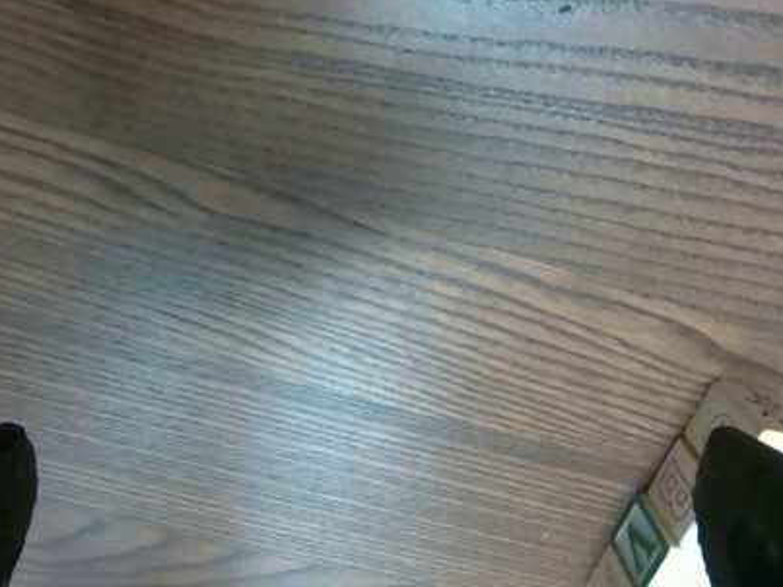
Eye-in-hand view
After a 6 cm push forward along its pointing axis, is the end effector still shy of the block at (735, 405)? True or false?
true
The block at (735, 405), left of the hand or right of it?
right
